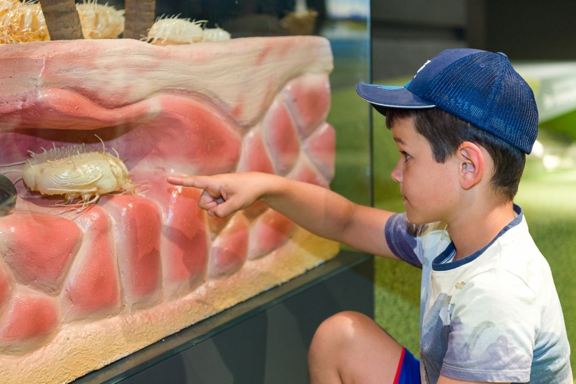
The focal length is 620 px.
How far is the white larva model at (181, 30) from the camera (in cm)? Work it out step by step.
Endpoints: (142, 39), (230, 36)
True span ≈ 15.8 cm
Span in the image = √((230 − 142)² + (39 − 36)²) = 88 px
Depth = focal length × true span / span in the image = 620 × 15.8 / 88 = 111.3 cm
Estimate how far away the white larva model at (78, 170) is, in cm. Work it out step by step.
Endpoints: (26, 186), (127, 168)
True span ≈ 15.9 cm
Span in the image = √((127 − 26)² + (186 − 168)²) = 103 px
Depth = focal length × true span / span in the image = 620 × 15.9 / 103 = 95.7 cm
